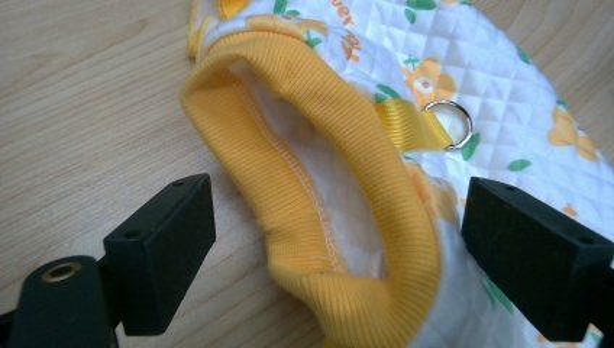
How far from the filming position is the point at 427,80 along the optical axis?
153 mm

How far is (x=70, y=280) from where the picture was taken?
0.056 meters

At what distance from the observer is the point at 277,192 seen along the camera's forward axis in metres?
0.112

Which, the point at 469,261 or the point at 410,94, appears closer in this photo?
the point at 469,261

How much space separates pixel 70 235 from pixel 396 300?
0.386 ft

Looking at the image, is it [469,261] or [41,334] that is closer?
[41,334]

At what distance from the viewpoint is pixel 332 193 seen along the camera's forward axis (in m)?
0.112

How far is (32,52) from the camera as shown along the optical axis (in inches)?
5.80

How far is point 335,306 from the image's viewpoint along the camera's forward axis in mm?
83

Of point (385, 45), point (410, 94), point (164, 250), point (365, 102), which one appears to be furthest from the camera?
point (385, 45)

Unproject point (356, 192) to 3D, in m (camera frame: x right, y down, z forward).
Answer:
(0.018, 0.006, 0.107)

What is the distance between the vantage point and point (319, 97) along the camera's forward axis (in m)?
0.105

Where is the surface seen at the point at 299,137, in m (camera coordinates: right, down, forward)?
(-0.002, -0.014, 0.118)

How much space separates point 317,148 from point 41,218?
0.108m

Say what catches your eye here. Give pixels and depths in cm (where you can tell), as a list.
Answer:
- fabric (346, 35): 12.1 cm
- metal D-ring (451, 125)

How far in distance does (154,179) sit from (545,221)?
5.13 inches

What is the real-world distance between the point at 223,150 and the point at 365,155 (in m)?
0.051

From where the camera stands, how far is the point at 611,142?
0.566ft
